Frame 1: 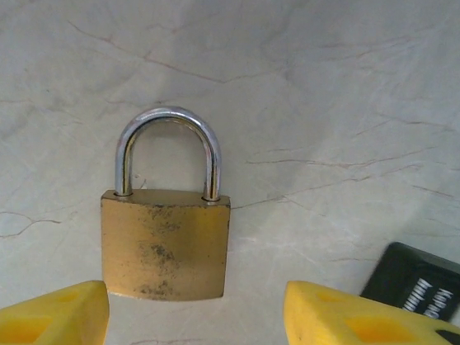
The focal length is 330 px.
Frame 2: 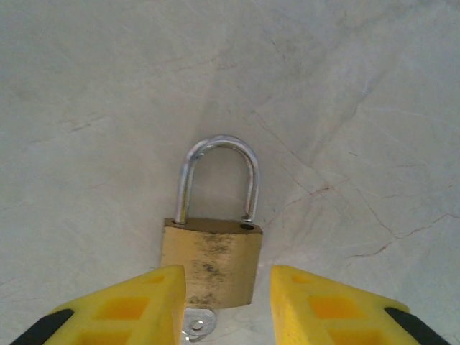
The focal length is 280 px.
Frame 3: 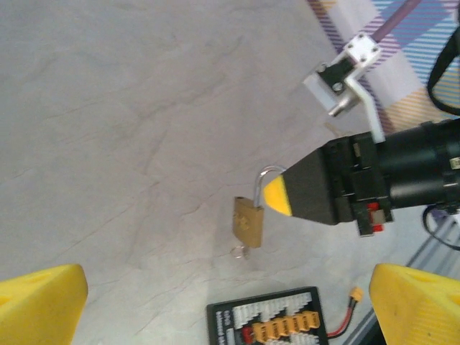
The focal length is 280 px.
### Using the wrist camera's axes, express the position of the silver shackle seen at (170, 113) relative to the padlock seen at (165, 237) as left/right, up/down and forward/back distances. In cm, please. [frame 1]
0.1 centimeters to the right, 4.5 centimeters up, 0.7 centimeters forward

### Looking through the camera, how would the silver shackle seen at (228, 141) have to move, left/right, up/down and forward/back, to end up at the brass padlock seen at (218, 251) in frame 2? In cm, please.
0.5 centimeters to the left, 5.1 centimeters down, 1.0 centimeters back

